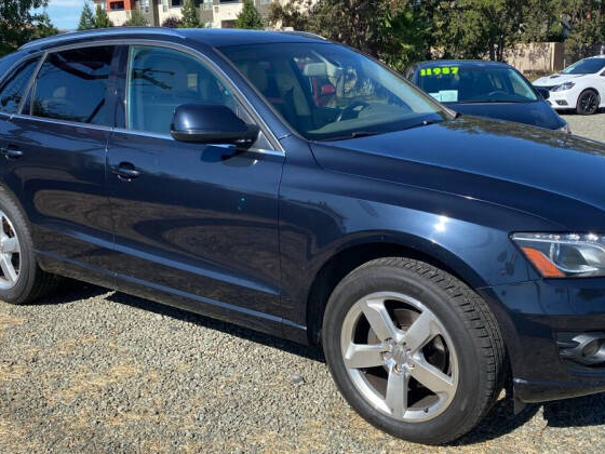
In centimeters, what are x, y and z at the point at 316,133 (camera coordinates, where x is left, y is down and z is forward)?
(-7, -45, 344)

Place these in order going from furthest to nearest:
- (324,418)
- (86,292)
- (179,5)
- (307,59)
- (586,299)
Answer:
(179,5) → (86,292) → (307,59) → (324,418) → (586,299)

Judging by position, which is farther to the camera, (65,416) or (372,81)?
(372,81)

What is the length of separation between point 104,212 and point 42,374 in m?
0.92

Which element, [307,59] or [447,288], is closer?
[447,288]

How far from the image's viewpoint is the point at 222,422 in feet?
11.0

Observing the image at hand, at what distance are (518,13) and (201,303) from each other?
3759 cm

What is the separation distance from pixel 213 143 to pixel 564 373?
187cm

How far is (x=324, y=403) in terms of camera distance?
11.4 feet

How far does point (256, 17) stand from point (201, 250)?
49912mm

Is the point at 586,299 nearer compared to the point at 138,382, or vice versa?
the point at 586,299

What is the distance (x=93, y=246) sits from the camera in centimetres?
416

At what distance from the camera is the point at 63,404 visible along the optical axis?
3.57m

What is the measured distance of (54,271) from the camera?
4.55 meters

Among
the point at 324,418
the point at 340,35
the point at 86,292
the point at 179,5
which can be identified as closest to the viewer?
the point at 324,418

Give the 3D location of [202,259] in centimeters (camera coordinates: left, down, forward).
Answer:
(50, 16, 363)

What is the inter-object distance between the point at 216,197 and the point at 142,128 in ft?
2.39

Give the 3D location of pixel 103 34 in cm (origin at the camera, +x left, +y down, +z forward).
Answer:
(118, -114, 431)

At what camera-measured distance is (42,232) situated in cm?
449

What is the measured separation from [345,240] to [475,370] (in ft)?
2.46

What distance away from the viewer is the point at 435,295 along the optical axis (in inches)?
111

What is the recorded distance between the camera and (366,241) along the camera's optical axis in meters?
3.00

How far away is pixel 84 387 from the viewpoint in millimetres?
3740
